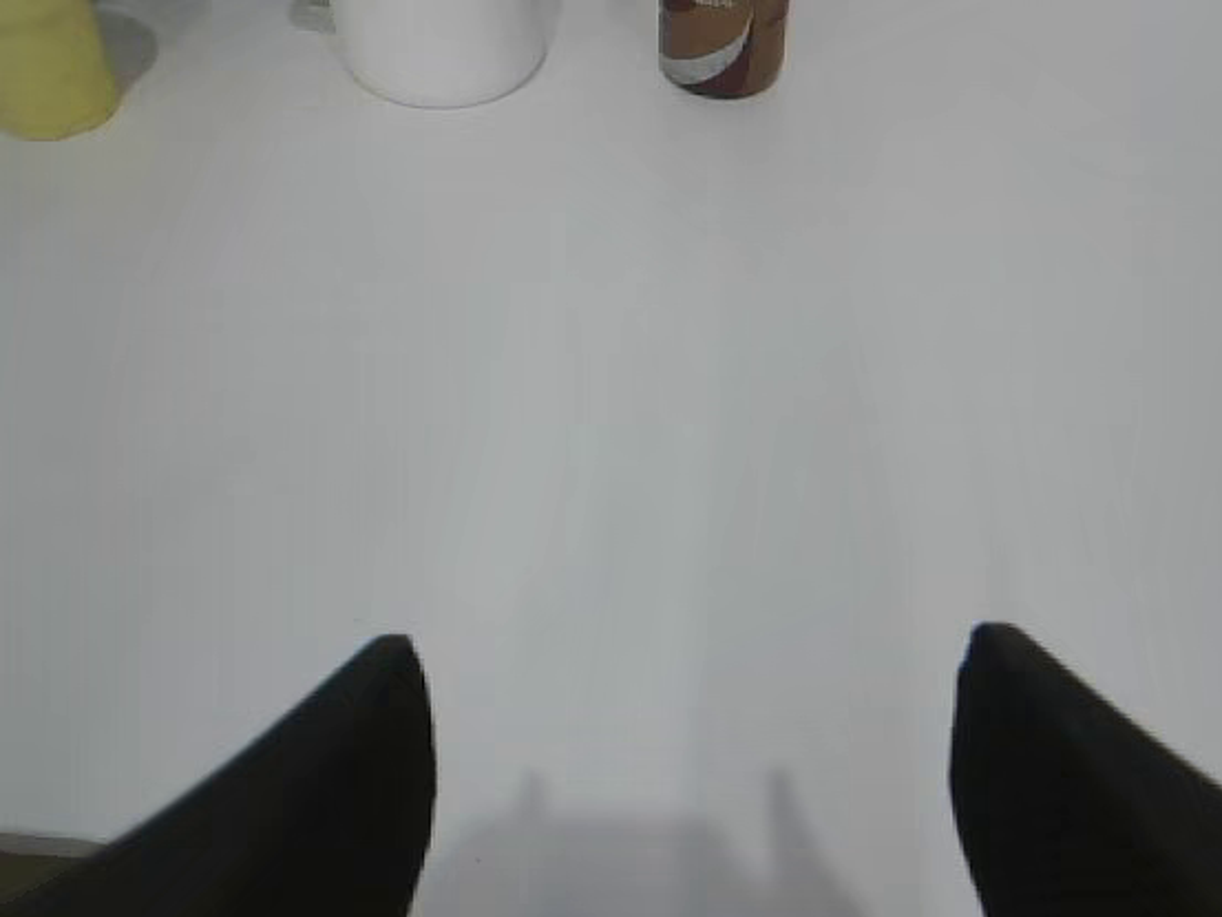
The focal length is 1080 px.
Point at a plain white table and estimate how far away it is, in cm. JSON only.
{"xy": [730, 418], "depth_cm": 36.2}
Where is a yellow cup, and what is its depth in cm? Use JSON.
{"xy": [49, 67], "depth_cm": 40.9}
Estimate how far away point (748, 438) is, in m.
0.357
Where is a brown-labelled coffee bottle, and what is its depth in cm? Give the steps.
Position in the image: (721, 43)
Edge pixels: (659, 50), (785, 50)
Size in pixels = 785 − 659 = 126 px
Real size ≈ 5.3 cm
Distance = focal length × real size / size in pixels = 1080 × 5.3 / 126 = 45.4 cm
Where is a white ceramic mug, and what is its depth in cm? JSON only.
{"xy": [443, 49], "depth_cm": 43.4}
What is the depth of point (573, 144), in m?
0.442
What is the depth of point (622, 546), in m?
0.332
